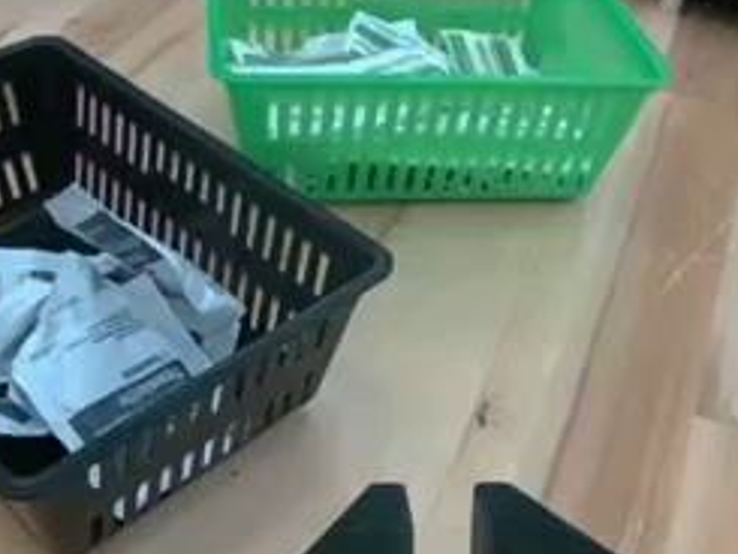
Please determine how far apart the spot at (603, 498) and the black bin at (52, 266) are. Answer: ~6.7 in
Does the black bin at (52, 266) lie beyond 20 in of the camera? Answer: nope
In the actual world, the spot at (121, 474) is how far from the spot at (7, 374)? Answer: ~2.4 in
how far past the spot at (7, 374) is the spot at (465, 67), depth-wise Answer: ~5.6 in
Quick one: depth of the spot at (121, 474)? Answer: ~8.7 in
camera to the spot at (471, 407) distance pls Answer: ~11.4 in
